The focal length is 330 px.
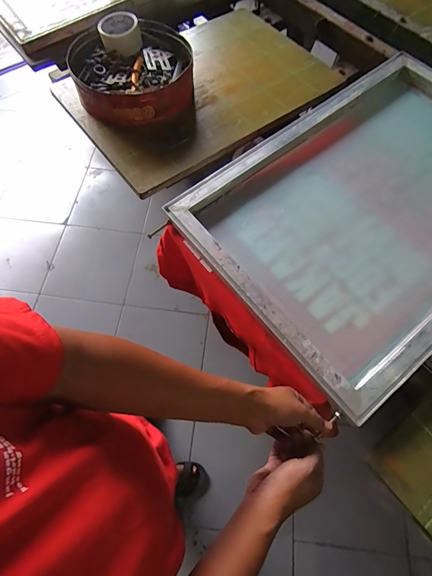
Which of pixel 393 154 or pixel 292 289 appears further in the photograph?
pixel 393 154

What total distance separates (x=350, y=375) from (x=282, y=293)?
165 mm

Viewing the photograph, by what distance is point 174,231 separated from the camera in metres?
0.601

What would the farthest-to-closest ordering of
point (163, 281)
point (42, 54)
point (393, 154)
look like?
point (163, 281) > point (42, 54) > point (393, 154)

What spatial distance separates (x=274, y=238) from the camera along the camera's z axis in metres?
0.595

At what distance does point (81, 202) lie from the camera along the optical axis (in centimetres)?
177.3

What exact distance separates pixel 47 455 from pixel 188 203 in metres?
0.449

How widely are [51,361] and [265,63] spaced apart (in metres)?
0.842

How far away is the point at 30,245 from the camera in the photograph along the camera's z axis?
1.630m

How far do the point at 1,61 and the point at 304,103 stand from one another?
233.9 centimetres

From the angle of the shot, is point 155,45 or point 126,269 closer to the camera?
point 155,45

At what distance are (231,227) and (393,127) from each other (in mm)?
397

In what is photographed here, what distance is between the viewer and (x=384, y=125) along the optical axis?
664 millimetres

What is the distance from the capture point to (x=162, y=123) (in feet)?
2.336

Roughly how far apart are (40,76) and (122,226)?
1368 millimetres

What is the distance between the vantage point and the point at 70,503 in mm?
249

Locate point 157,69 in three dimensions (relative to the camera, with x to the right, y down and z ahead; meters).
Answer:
(-0.127, -0.478, 0.710)

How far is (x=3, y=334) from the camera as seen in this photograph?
0.822ft

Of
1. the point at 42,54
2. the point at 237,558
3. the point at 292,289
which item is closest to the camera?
the point at 237,558

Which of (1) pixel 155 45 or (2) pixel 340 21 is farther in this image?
(2) pixel 340 21

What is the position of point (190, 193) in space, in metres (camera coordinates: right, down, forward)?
(-0.047, -0.174, 0.598)

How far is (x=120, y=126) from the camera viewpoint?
2.284 ft

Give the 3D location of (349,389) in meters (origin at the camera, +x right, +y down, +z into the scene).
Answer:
(0.190, 0.145, 0.468)
